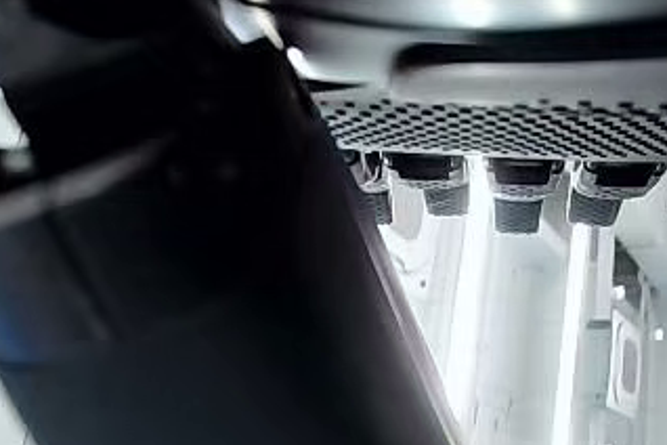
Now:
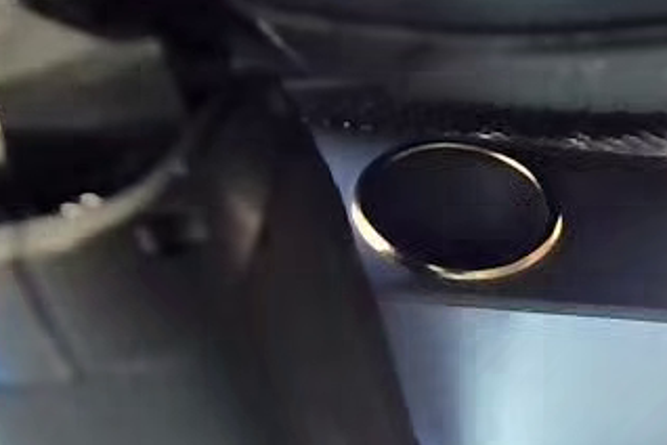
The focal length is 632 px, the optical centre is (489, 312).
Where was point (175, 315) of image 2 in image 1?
on the gripper
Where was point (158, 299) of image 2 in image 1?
on the gripper
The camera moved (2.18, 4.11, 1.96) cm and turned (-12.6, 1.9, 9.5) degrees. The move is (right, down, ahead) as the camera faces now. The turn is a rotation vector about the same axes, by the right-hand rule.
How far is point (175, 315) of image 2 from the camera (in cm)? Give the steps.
In image 1: it moves with the camera, so can't triangulate
Estimated depth ≈ 5.0 cm
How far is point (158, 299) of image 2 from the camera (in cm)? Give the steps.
In image 1: it moves with the camera, so can't triangulate
Estimated depth ≈ 4.9 cm
